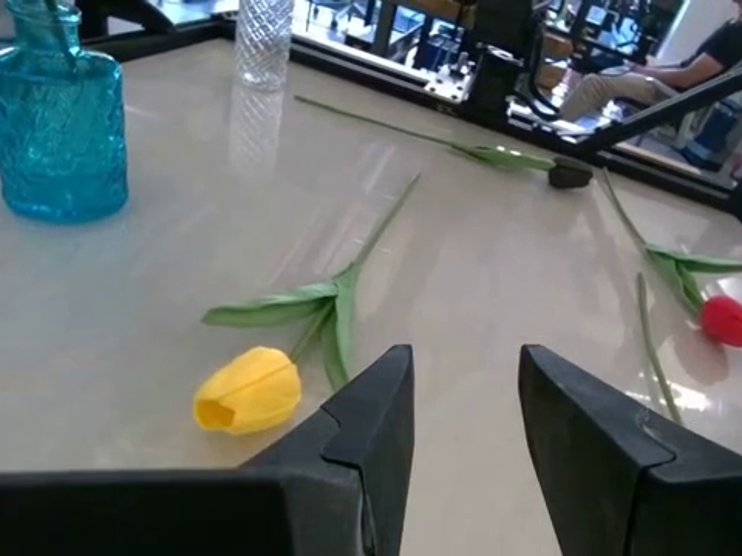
The real-world width of the yellow tulip seen at (x=249, y=396) is close to 29 millimetres.
From the camera's viewpoint, the closer of the long leaf seen at (x=283, y=308) and the green stem seen at (x=640, y=278) is the long leaf.
Along the camera's viewing axis, the yellow tulip seen at (x=249, y=396) is 187 millimetres out.
